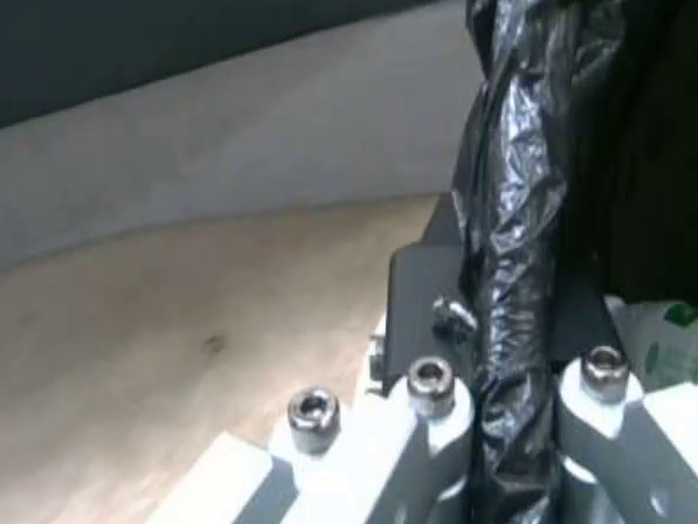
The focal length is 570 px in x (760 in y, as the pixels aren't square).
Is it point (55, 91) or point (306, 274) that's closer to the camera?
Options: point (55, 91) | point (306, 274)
point (55, 91)

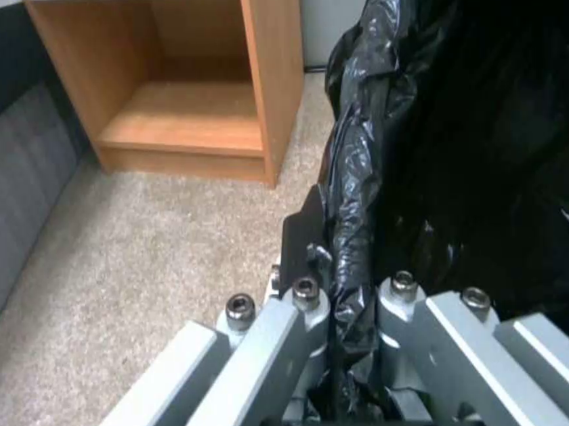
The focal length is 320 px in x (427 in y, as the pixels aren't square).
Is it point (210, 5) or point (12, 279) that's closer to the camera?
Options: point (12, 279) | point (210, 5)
point (12, 279)

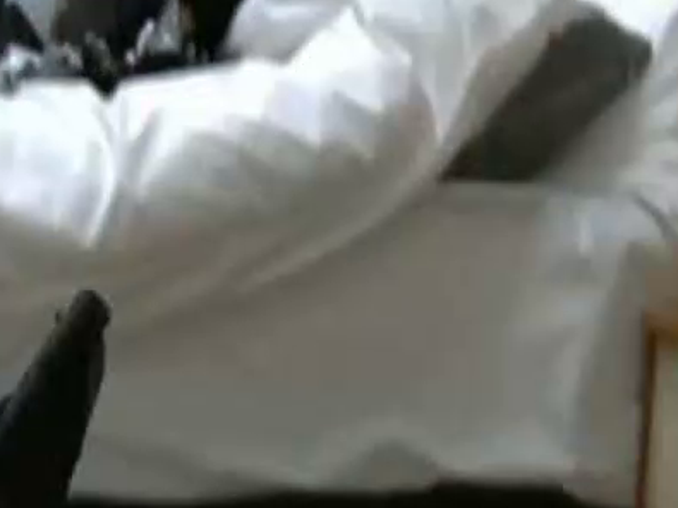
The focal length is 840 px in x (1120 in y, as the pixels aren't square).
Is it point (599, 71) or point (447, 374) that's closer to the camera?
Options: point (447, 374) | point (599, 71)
point (447, 374)

